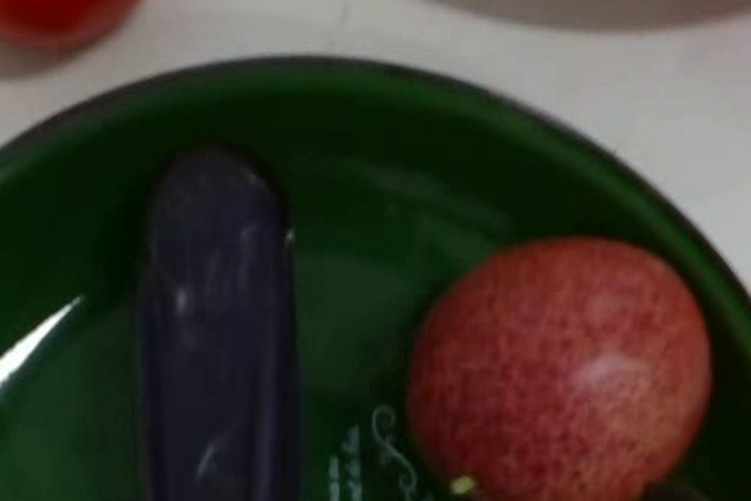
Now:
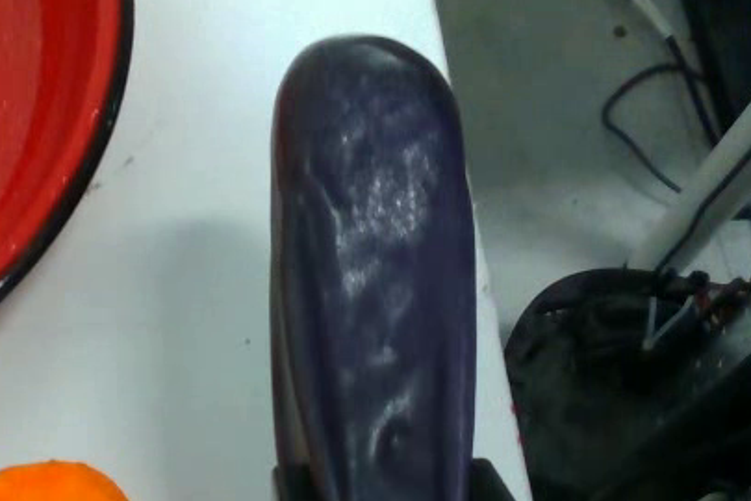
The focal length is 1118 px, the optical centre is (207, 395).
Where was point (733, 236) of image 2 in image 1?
out of view
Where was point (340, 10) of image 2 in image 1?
out of view
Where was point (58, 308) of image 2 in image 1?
out of view
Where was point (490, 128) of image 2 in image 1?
out of view
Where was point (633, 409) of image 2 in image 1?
out of view
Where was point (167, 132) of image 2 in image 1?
out of view
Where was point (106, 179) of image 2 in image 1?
out of view
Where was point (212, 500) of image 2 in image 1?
out of view
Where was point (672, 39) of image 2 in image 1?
out of view
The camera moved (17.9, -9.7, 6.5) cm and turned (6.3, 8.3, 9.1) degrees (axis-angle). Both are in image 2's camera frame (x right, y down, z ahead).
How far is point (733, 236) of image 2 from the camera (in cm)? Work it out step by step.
Match in image 1: out of view, so can't triangulate
Depth by eye: about 101.4 cm
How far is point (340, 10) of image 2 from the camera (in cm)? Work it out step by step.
Match in image 1: out of view, so can't triangulate
Depth by eye: about 31.9 cm
